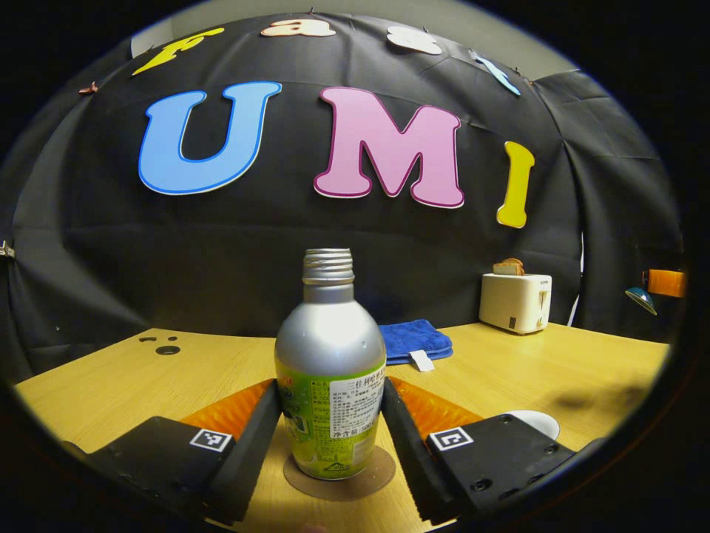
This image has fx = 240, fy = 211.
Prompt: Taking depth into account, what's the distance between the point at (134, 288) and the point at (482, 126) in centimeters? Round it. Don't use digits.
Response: Ninety-seven centimetres.

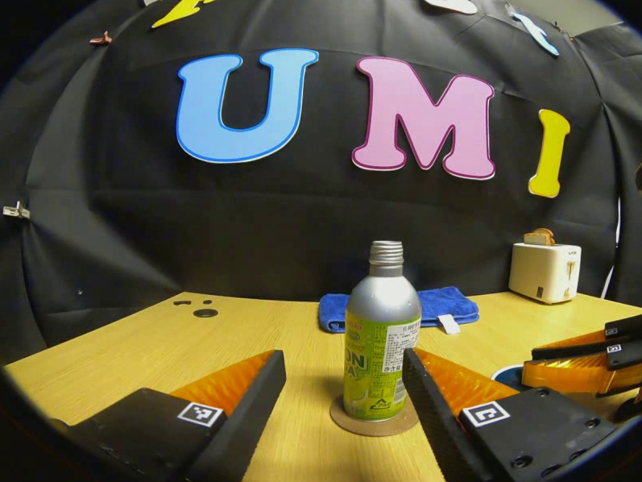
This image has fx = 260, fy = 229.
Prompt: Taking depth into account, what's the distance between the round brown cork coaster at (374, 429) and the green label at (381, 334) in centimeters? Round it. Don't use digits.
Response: Twelve centimetres.

